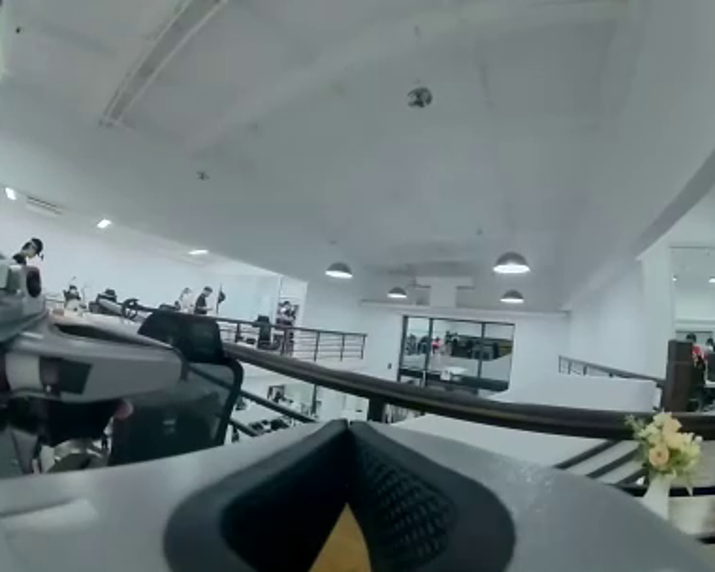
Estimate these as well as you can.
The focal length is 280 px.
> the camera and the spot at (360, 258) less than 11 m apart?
yes
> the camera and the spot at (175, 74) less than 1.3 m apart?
no
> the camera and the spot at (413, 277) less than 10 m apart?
yes
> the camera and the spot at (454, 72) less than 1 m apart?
no
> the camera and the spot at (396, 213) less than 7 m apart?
yes
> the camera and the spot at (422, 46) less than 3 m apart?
yes
